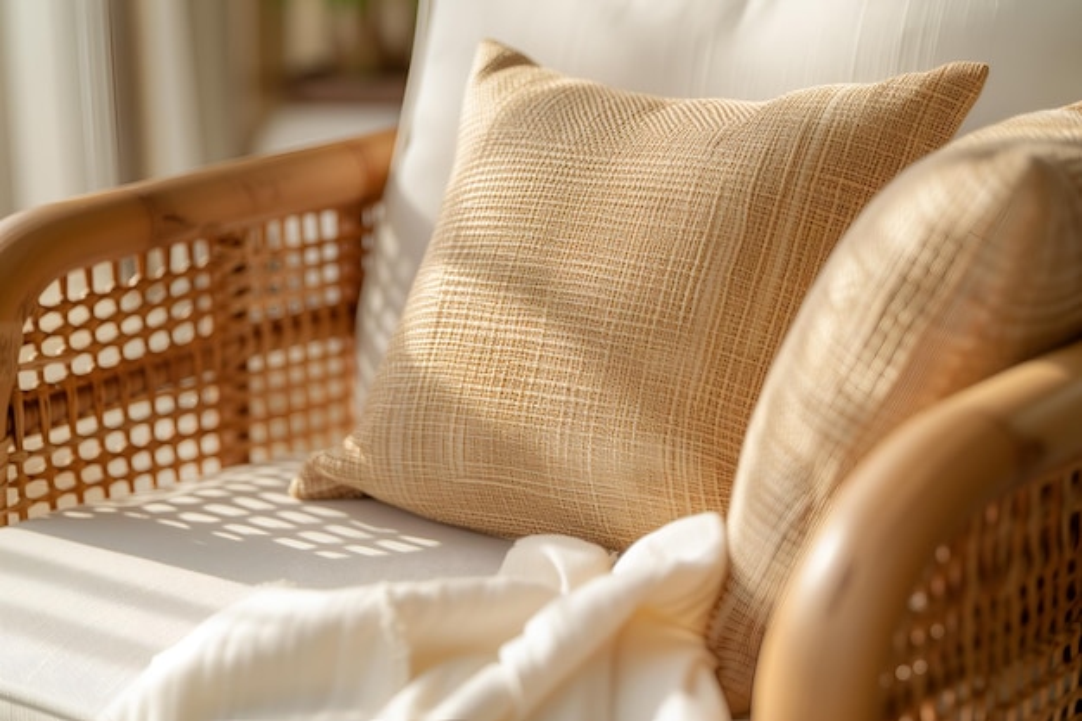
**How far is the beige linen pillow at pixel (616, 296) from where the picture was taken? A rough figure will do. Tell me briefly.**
Its depth is about 1.6 meters.

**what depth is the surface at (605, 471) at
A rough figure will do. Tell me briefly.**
About 1.6 meters.

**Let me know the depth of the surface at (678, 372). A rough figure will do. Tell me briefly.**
Depth: 1.5 meters.

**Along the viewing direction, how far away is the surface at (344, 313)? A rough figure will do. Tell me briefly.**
Around 2.0 meters.

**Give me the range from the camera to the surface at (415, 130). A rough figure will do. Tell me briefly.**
It's 1.9 meters away.

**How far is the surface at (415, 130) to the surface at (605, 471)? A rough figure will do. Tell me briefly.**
About 0.5 meters, straight-line.

